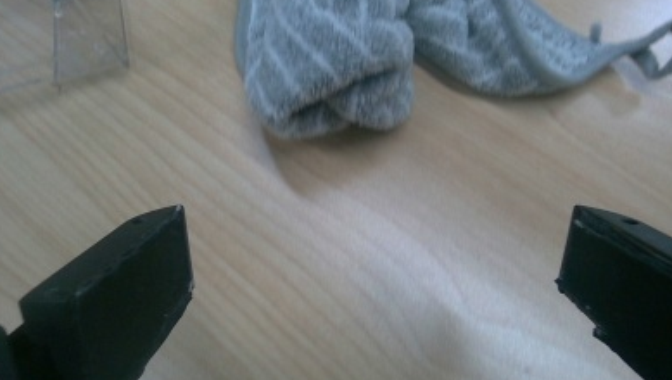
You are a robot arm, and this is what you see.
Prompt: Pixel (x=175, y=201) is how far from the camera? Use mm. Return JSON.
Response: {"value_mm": 180}

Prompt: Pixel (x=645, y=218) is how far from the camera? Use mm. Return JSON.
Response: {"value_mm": 162}

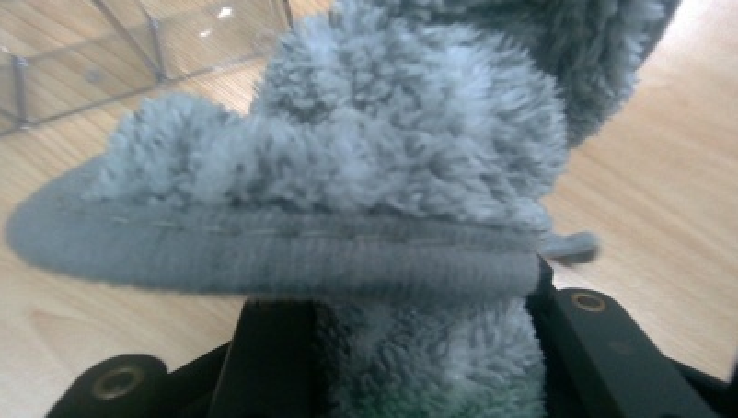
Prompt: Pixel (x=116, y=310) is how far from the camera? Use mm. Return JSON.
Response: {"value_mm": 194}

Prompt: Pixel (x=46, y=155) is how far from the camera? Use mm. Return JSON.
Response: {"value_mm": 219}

